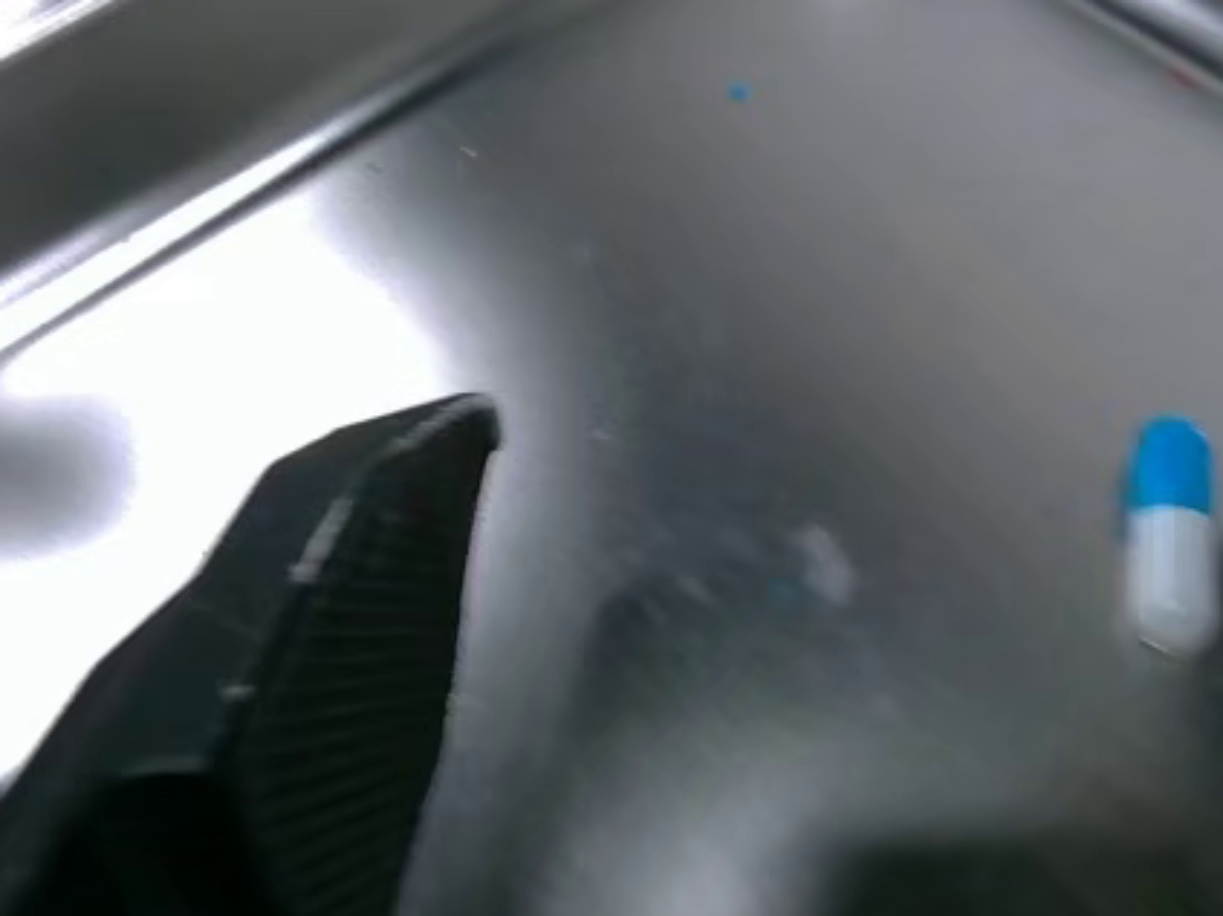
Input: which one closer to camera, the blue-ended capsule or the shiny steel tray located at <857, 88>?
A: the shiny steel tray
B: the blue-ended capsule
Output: B: the blue-ended capsule
